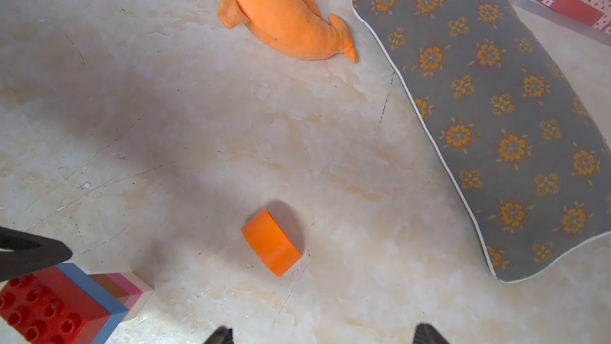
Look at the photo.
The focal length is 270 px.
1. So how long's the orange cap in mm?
60 millimeters.
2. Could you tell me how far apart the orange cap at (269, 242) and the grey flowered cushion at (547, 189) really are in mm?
276 millimeters.
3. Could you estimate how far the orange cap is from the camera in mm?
257 millimeters.
